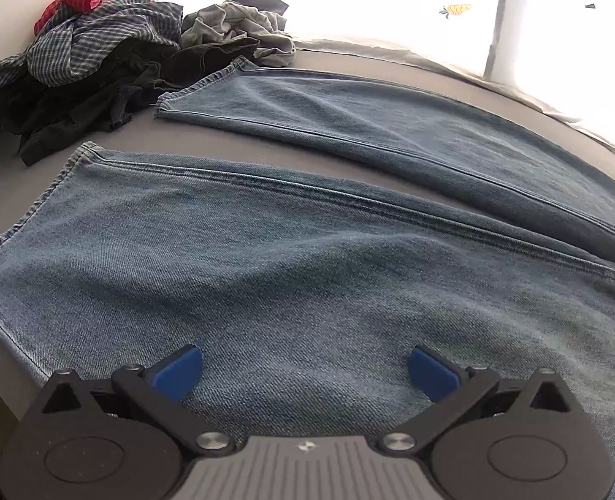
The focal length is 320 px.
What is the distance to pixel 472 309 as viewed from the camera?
0.160 metres

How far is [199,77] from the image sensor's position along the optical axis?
42.7cm

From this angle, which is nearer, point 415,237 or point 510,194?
point 415,237

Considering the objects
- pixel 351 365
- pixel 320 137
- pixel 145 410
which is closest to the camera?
pixel 145 410

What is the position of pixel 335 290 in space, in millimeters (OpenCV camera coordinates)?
(15, 22, 172)

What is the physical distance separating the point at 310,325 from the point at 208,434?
0.340 feet

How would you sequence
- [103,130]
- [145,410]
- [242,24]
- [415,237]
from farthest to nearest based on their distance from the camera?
1. [242,24]
2. [103,130]
3. [415,237]
4. [145,410]

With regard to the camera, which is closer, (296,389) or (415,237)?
(296,389)

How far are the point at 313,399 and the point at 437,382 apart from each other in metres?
0.054

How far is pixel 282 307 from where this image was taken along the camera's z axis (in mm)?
164

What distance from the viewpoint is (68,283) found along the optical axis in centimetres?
17.2

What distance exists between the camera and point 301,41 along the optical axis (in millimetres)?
607

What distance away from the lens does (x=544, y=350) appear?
0.138 meters

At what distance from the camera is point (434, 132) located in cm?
30.9

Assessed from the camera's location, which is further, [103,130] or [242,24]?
[242,24]

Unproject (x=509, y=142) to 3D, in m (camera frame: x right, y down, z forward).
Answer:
(0.248, -0.139, 0.317)

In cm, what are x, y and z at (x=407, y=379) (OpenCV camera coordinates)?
(4.8, 6.1, 13.7)

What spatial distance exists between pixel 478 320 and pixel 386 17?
0.647m

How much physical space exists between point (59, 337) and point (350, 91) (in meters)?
0.407

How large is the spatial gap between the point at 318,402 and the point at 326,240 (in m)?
0.095

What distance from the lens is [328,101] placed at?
357 mm

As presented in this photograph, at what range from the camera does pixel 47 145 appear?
0.326 meters

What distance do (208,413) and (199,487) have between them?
3.49 inches
